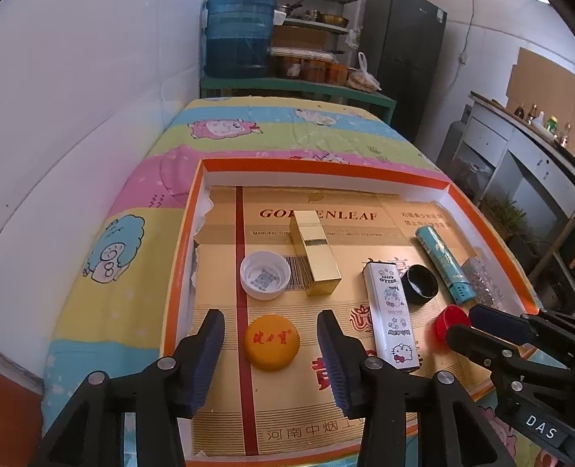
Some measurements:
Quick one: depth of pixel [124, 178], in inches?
9.5 in
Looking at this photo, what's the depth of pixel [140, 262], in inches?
6.2 in
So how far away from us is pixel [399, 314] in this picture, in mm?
140 mm
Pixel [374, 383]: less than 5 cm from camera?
no
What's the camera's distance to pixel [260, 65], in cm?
79.8 cm
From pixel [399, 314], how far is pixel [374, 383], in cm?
8.6 cm
